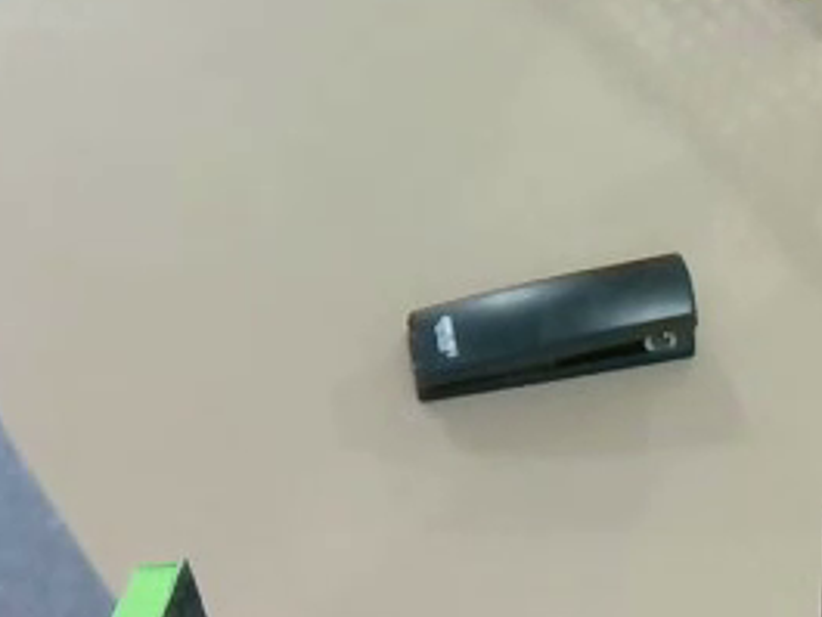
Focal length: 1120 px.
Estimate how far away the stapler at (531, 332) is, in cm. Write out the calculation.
Actual size ≈ 11.2 cm
Edges: (412, 354), (692, 303)
Size in pixels = √((692 - 412)² + (354 - 303)²) = 285 px
Distance from the camera = focal length · actual size / size in pixels = 1120 · 11.2 / 285 = 44.0 cm
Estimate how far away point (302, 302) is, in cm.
48.7
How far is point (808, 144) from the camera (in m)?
0.510
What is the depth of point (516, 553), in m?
0.445
